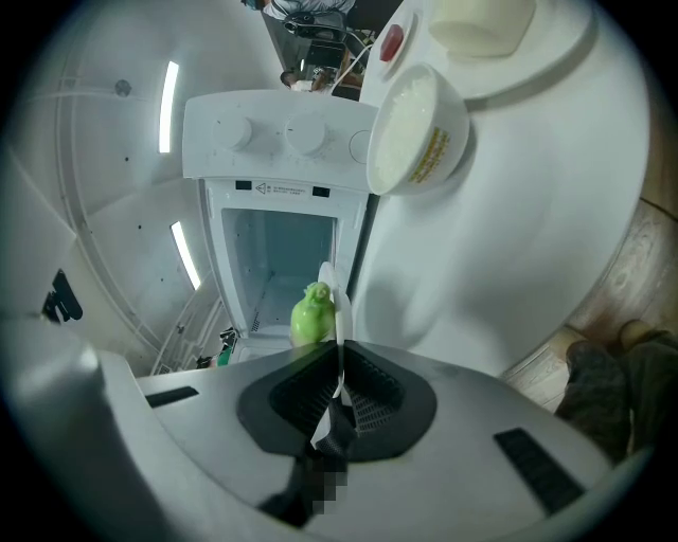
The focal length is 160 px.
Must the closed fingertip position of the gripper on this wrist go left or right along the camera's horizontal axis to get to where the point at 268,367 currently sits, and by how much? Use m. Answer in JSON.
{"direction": "left", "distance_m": 0.029}

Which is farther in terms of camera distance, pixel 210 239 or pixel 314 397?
pixel 210 239

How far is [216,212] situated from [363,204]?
8.15 inches

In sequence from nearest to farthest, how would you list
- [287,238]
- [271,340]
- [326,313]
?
[326,313] < [271,340] < [287,238]

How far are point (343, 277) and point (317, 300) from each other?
6.60 inches

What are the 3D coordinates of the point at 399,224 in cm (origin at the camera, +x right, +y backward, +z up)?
(6.3, -16.7, 4.5)

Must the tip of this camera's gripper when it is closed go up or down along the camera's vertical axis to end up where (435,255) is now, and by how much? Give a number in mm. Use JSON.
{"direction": "up", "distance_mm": 61}

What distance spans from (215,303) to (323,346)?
3976mm

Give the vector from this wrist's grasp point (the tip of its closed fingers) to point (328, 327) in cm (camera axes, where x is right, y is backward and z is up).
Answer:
(-0.2, -0.2, 0.9)

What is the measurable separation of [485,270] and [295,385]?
0.115 metres

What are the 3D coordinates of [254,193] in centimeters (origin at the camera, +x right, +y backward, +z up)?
(-11.3, -18.2, 9.4)

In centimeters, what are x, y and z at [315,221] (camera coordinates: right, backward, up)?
(-8.0, -45.8, 13.0)

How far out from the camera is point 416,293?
0.134 metres

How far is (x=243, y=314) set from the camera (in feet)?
0.959

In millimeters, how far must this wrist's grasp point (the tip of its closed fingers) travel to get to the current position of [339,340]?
7

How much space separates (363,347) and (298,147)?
0.180m

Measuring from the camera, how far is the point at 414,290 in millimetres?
138

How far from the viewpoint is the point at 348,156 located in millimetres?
149

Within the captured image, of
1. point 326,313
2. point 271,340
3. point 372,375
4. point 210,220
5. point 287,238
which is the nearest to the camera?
point 372,375

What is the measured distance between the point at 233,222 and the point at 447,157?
0.282 metres

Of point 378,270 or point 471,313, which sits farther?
point 378,270

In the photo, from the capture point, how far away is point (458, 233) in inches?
3.62

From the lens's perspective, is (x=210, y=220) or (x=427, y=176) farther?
(x=210, y=220)

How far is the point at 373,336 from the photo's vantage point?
0.214 metres

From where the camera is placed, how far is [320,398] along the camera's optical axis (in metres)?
0.082

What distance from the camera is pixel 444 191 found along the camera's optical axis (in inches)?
4.01

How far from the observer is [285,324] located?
0.369m
